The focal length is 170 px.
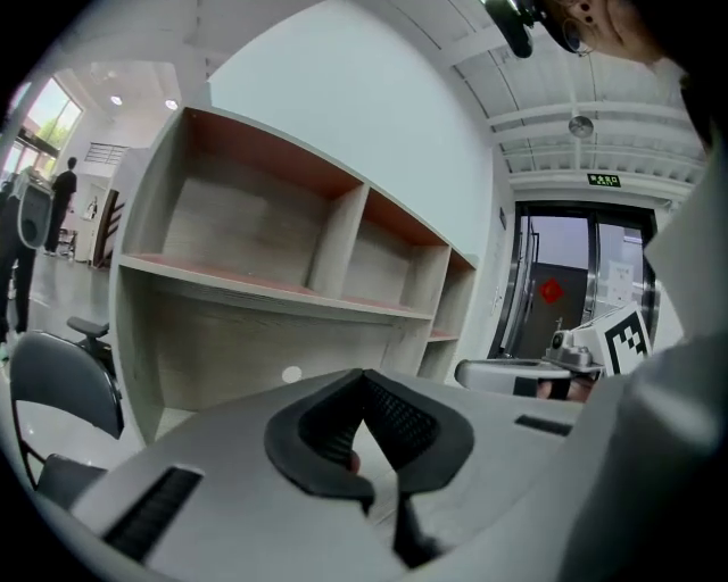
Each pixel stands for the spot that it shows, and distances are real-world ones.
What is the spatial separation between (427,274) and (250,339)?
1.577 feet

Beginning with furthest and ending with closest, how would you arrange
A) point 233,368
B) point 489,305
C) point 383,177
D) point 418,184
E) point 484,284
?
point 489,305 → point 484,284 → point 418,184 → point 383,177 → point 233,368

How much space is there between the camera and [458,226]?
0.705 m

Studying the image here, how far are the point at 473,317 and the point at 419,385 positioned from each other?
4.309ft

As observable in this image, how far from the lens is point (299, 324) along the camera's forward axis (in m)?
0.378

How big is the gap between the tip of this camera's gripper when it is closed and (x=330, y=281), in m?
0.188

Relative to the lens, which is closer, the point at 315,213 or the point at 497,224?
the point at 315,213

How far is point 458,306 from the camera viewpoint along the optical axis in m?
0.618

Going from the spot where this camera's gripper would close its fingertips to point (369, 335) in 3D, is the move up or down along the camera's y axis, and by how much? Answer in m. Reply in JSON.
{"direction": "down", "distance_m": 0.092}

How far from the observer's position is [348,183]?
0.890ft

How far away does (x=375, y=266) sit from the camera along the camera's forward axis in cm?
47.3

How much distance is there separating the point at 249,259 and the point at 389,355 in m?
0.477

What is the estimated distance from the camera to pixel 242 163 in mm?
235

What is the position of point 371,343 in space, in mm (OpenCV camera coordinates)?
(33, 174, 515)

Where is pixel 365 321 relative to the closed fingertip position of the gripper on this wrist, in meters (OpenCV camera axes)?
(0.005, 0.040, 0.359)

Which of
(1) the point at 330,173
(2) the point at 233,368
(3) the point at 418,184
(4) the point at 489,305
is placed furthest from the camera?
(4) the point at 489,305

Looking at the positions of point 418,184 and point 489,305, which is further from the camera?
point 489,305

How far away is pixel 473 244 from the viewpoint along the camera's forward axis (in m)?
0.833

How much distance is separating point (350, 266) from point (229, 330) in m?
0.309

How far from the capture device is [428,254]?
489 mm

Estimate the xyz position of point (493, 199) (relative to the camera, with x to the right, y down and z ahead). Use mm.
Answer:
(1064, -712, 1088)

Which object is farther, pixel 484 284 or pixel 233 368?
pixel 484 284

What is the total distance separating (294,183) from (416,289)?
42.2 centimetres

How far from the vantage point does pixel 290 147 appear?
19.4 cm

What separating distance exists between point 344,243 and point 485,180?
122.1 centimetres

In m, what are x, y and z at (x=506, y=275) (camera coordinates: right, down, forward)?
(1.723, -0.142, 1.666)

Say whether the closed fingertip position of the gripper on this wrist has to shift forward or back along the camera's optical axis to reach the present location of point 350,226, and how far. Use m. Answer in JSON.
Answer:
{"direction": "forward", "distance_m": 0.155}
